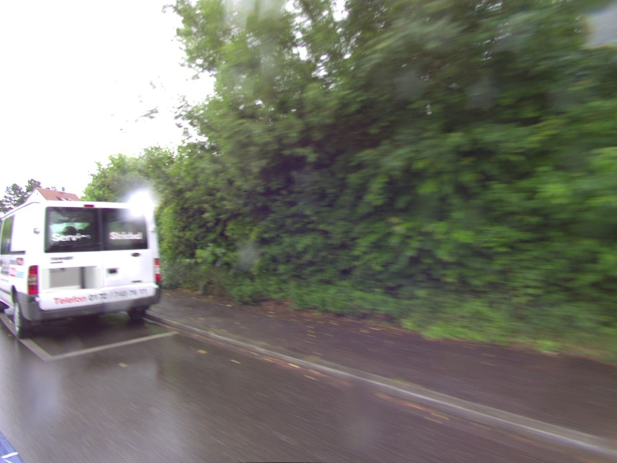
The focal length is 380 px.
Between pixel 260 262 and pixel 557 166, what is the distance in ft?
16.6

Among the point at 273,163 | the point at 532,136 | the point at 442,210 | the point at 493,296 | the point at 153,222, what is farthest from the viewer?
the point at 273,163

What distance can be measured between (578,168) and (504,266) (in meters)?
1.34

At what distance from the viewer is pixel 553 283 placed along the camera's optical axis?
15.4ft

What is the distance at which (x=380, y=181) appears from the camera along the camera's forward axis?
5296 mm

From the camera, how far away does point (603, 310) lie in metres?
4.58

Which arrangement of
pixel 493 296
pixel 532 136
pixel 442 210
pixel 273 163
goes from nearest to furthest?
1. pixel 532 136
2. pixel 493 296
3. pixel 442 210
4. pixel 273 163

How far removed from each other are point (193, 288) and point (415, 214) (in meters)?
5.88

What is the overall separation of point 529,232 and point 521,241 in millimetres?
155

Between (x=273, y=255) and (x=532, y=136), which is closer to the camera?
(x=532, y=136)

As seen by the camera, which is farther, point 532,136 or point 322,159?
point 322,159

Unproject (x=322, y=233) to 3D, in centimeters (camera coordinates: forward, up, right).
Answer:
(680, -3, 24)

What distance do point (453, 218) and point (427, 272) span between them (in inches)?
32.3

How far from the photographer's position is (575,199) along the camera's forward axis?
442 centimetres

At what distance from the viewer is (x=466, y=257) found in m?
5.03

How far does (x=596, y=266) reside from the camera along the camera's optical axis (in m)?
4.56

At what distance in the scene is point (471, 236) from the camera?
4852mm

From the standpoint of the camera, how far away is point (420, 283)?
18.4 ft

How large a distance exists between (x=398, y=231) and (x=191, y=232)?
201 inches

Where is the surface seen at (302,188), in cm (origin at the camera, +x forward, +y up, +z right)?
(697, 76, -13)

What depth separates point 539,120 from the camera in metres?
5.41

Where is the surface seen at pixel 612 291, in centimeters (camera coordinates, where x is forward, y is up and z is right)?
(454, -65, 339)

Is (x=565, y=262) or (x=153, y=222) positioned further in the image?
(x=153, y=222)
